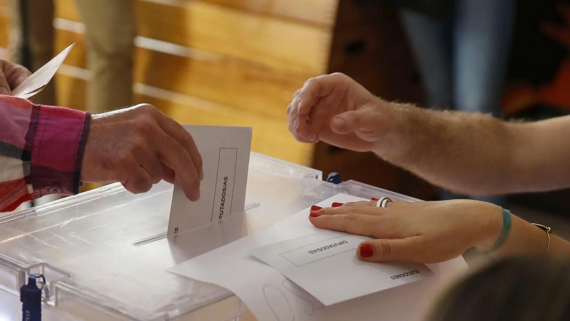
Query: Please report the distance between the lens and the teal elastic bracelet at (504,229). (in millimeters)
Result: approx. 1051 mm
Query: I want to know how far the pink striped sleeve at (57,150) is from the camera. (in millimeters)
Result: approx. 1020 mm
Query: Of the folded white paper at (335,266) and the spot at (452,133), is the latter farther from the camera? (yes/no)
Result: yes
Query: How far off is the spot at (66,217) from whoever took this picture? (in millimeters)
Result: approx. 1106 mm
